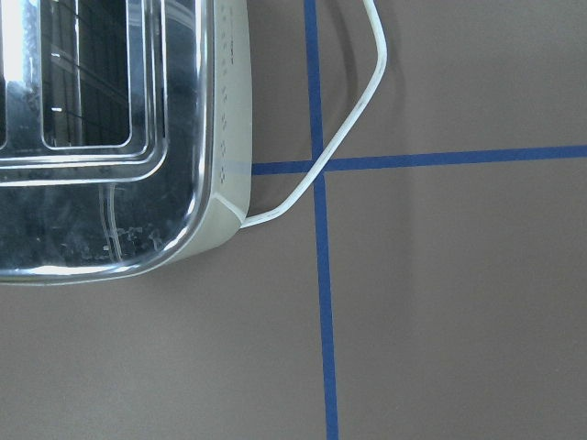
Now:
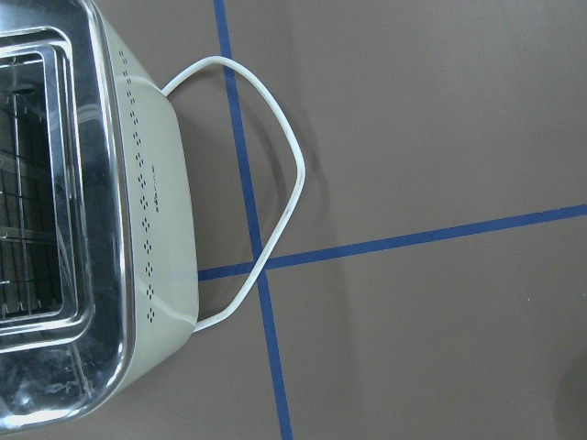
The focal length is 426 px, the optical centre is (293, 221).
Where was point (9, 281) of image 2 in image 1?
[60, 110]
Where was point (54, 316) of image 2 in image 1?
[119, 149]
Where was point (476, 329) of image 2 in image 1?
[547, 262]
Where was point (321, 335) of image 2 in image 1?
[377, 248]
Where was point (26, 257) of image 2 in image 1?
[80, 90]
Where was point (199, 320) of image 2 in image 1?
[248, 216]
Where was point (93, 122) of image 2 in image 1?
out of view
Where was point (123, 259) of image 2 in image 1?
[205, 94]
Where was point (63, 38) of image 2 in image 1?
out of view
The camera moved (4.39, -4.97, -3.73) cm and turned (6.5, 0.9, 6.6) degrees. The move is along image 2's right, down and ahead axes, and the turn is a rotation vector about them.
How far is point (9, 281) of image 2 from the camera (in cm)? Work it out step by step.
Match in image 1: (60, 110)
Lens distortion: small
Without the rotation = (60, 110) rotated by (-6.5, -0.9, -6.6) degrees = (47, 187)
Shift in y = 187 - 281 = -94 px
Pixels from centre = 187 - 221 = -34 px
Depth = (focal length · move down - pixels from centre · move ahead) / shift = (426 · (-4.97) - (-34) · (-3.73)) / (-94) = (-2117.22 - 126.82) / (-94) = -2244.04 / (-94) = 23.9 cm
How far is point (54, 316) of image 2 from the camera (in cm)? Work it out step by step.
Match in image 1: (119, 149)
Lens distortion: small
Without the rotation = (119, 149) rotated by (-6.5, -0.9, -6.6) degrees = (109, 218)
Shift in y = 218 - 316 = -98 px
Pixels from centre = 218 - 221 = -3 px
Depth = (focal length · move down - pixels from centre · move ahead) / shift = (426 · (-4.97) - (-3) · (-3.73)) / (-98) = (-2117.22 - 11.19) / (-98) = -2128.41 / (-98) = 21.7 cm
